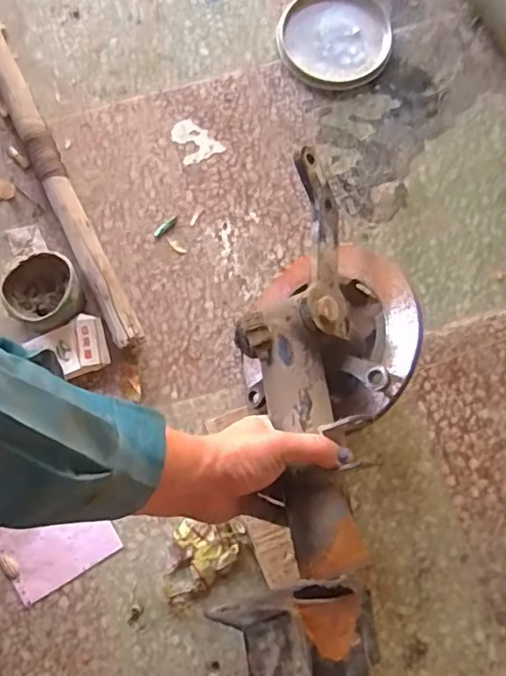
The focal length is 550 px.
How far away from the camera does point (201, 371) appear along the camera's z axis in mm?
655

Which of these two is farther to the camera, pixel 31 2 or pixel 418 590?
pixel 31 2

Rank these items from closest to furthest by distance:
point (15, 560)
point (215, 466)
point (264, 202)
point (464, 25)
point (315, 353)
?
point (215, 466), point (315, 353), point (15, 560), point (264, 202), point (464, 25)

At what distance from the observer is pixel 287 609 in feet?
1.565

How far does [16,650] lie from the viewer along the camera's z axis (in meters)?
0.566

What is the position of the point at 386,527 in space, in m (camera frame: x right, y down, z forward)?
(0.147, 0.217, 0.648)

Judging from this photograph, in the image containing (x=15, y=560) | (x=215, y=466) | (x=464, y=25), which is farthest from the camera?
(x=464, y=25)

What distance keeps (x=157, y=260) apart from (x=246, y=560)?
1.220 ft

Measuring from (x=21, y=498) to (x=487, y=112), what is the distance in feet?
2.479

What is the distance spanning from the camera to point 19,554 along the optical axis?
582 mm

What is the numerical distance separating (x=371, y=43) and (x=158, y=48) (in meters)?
0.286

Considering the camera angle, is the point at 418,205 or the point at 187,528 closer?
the point at 187,528

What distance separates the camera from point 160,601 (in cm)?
59.4

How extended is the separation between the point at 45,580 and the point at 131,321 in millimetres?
305

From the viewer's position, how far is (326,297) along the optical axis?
20.59 inches

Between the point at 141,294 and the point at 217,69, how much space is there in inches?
12.84

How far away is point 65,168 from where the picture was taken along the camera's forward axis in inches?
26.03

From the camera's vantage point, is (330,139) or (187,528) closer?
(187,528)

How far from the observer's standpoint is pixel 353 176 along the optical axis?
730mm

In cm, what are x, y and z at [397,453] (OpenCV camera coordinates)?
(16.2, 13.4, 66.0)

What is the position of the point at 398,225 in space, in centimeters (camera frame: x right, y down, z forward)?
(17.8, -14.1, 72.8)

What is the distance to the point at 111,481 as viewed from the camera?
33.2cm

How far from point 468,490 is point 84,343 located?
47.7 centimetres
